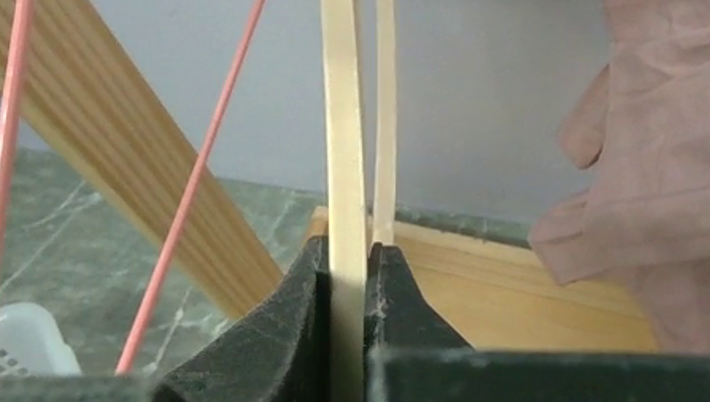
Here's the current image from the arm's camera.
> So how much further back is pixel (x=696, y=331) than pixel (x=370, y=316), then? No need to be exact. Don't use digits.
Twenty-two centimetres.
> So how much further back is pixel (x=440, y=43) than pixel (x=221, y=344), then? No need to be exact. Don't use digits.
Forty centimetres.
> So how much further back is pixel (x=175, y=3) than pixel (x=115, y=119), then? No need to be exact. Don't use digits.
Twenty-four centimetres.
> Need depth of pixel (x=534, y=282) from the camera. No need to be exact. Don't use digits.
Fifty-seven centimetres.
